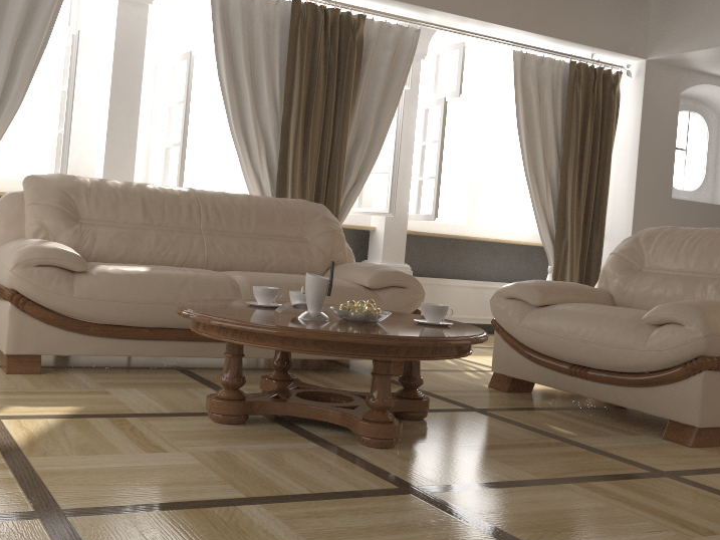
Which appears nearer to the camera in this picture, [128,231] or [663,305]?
[663,305]

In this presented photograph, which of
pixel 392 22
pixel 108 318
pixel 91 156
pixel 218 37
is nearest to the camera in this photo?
pixel 108 318

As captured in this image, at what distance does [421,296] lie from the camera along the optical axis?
4675 millimetres

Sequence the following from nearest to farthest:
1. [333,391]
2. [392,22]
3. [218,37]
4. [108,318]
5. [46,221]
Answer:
[333,391], [108,318], [46,221], [218,37], [392,22]

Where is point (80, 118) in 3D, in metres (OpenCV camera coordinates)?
(-1.85, -1.00, 5.76)

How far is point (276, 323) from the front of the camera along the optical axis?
2884 millimetres

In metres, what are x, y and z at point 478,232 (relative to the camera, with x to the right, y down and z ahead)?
(1.00, -0.32, 7.64)

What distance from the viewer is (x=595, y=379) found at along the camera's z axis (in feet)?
13.0

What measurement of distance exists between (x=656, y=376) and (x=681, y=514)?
118cm

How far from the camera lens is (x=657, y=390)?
371cm

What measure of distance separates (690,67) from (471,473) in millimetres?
5511

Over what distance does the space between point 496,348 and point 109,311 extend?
1.94 m

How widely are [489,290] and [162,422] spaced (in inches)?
187

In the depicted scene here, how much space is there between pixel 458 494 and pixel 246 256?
96.4 inches

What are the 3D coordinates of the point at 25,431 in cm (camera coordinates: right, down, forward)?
(-105, 50, 275)

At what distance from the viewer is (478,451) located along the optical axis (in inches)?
122

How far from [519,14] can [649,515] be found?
465cm

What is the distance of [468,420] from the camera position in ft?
12.0

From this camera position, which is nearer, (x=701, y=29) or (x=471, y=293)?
(x=701, y=29)

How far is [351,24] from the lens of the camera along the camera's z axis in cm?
584

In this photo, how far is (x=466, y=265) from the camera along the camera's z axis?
7.46 m

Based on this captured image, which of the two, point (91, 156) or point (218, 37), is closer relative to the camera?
point (218, 37)

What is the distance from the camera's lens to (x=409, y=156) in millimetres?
6663
